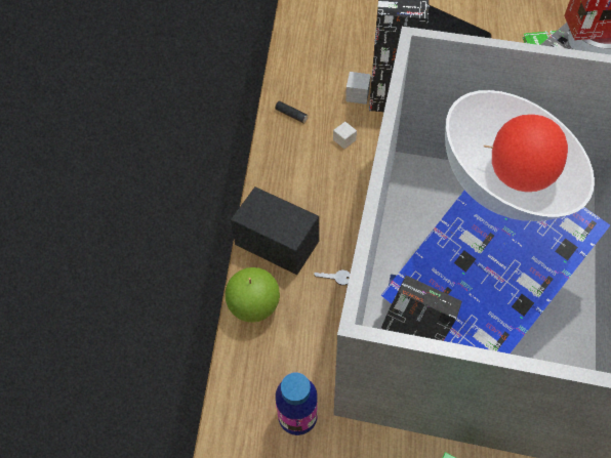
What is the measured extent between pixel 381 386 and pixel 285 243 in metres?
0.230

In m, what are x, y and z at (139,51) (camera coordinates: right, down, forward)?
(-0.470, -0.504, 2.028)

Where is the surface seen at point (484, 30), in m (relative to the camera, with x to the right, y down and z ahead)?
(0.285, -0.317, 1.134)

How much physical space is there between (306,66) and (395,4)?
23.1 centimetres

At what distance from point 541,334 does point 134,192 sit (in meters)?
1.166

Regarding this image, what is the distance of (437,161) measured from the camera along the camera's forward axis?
1.002 meters

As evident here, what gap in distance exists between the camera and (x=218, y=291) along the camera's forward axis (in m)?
1.615

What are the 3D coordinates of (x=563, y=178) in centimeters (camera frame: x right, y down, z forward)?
(28.6, -5.6, 79.3)

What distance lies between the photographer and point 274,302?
847 mm

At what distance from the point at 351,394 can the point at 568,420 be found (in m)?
0.212

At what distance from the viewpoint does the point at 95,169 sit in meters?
1.805

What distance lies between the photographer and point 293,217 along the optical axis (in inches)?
34.85

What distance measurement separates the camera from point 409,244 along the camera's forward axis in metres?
0.930

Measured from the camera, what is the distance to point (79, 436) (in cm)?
144.6

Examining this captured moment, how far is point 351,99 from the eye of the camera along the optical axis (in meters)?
1.063

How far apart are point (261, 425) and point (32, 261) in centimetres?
104.3

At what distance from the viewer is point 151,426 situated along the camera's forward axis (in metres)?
1.454
